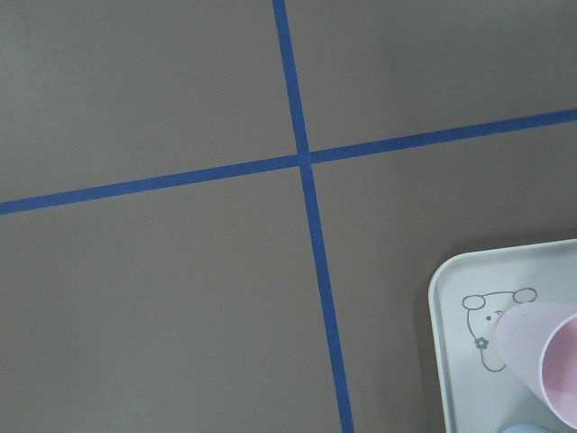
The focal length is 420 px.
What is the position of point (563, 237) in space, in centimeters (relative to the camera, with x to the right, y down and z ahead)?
(22.2, 1.5, 33.8)

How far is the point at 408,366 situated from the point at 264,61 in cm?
27.3

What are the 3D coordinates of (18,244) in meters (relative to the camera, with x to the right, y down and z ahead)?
(-0.220, 0.020, 0.340)

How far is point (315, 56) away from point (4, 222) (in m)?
0.288

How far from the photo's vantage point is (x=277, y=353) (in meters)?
0.337

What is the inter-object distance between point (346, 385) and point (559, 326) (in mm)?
159

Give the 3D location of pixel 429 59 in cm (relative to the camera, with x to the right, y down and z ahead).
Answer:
(11.5, -13.0, 34.2)

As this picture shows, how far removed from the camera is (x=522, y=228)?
13.31 inches

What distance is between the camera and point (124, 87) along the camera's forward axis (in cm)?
34.3

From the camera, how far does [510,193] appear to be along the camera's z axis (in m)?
0.339

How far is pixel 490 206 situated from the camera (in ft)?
1.111

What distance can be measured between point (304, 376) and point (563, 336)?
20.9cm

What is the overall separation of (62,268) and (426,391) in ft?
1.018

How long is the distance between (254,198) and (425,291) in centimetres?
15.7

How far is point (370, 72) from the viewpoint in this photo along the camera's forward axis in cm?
34.2

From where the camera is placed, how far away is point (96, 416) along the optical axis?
0.338m

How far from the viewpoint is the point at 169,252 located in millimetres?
340

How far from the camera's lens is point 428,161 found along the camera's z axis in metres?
0.340
